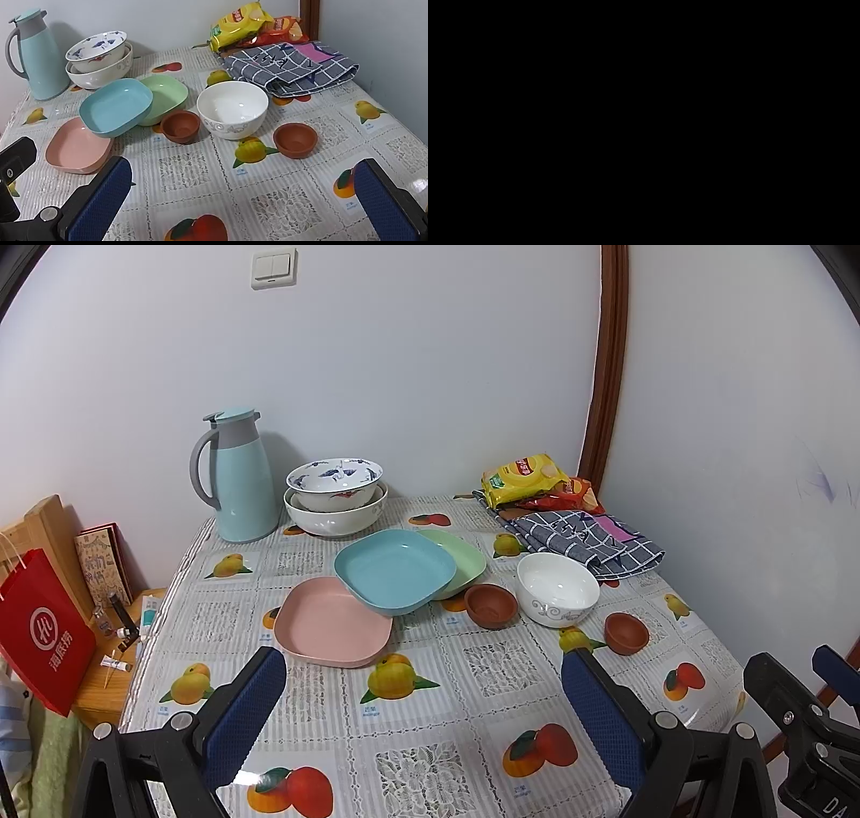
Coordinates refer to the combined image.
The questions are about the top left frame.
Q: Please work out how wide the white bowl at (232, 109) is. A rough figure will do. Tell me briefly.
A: The width of the white bowl at (232, 109) is 12 cm.
